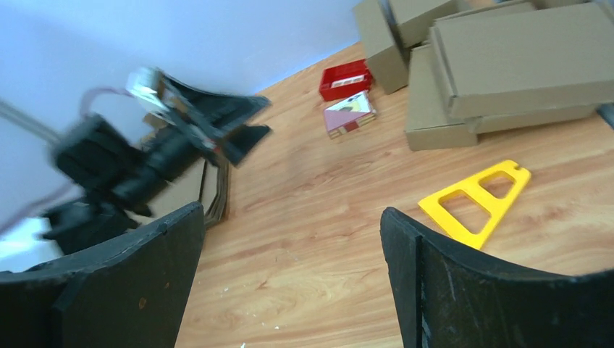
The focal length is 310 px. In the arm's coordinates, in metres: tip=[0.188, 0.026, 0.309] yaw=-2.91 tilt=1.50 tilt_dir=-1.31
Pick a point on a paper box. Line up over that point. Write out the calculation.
Paper box: pixel (517, 68)
Going straight down, the gripper lands at: (418, 317)
Offset right in the image ≈ 0.183 m
Offset up in the image ≈ 0.236 m
Image right, in the arm's axes = (cos(yaw), sin(yaw)) = (cos(-2.91), sin(-2.91)) = (-0.973, -0.230)
Image up, in the arm's axes = (-sin(yaw), cos(yaw)) = (0.230, -0.973)
Move = offset right × image right + offset up × image up = 0.183 × (-0.973, -0.230) + 0.236 × (0.230, -0.973) = (-0.124, -0.272) m
Goal = tip + move = (0.188, 0.026) + (-0.124, -0.272) = (0.064, -0.246) m
Length of the move = √((-0.124)² + (-0.272)²) = 0.299 m
Lined up already (within 0.02 m)? 0.299 ≥ 0.02, so no
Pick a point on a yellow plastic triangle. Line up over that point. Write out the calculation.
Yellow plastic triangle: pixel (495, 206)
Going straight down, the gripper lands at: (418, 317)
Offset right in the image ≈ 0.119 m
Offset up in the image ≈ 0.112 m
Image right, in the arm's axes = (cos(yaw), sin(yaw)) = (cos(-2.91), sin(-2.91)) = (-0.973, -0.230)
Image up, in the arm's axes = (-sin(yaw), cos(yaw)) = (0.230, -0.973)
Move = offset right × image right + offset up × image up = 0.119 × (-0.973, -0.230) + 0.112 × (0.230, -0.973) = (-0.090, -0.136) m
Goal = tip + move = (0.188, 0.026) + (-0.090, -0.136) = (0.098, -0.110) m
Length of the move = √((-0.090)² + (-0.136)²) = 0.163 m
Lined up already (within 0.02 m)? 0.163 ≥ 0.02, so no
